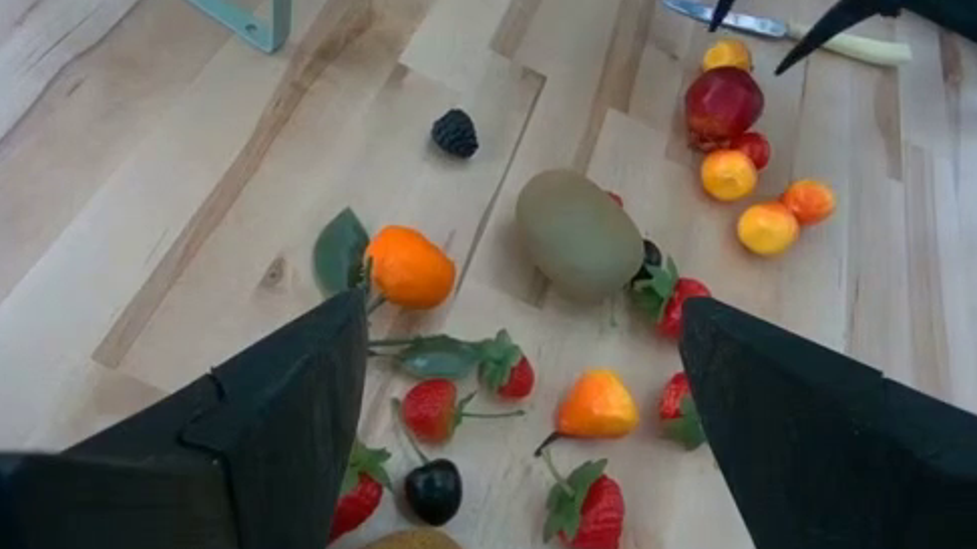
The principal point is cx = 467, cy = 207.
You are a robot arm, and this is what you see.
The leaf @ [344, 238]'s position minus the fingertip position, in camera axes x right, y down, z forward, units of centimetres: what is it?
[-7.1, -0.4, 21.1]
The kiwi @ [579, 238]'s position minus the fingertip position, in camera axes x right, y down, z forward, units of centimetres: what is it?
[4.4, -0.4, 20.8]
